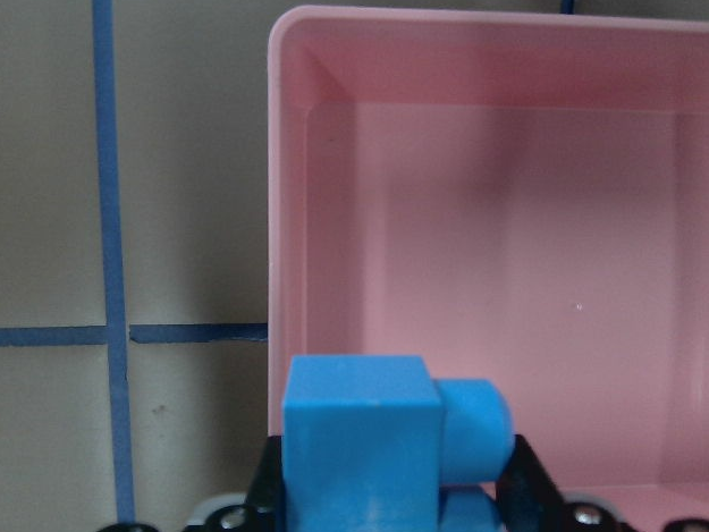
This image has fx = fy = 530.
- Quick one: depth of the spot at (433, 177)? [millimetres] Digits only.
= 289
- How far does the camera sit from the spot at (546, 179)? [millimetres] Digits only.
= 294
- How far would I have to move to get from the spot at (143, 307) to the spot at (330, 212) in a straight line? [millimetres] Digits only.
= 115
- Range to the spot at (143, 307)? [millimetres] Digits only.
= 290
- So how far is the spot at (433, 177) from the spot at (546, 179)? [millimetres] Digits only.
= 64
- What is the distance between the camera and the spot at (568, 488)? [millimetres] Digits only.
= 312
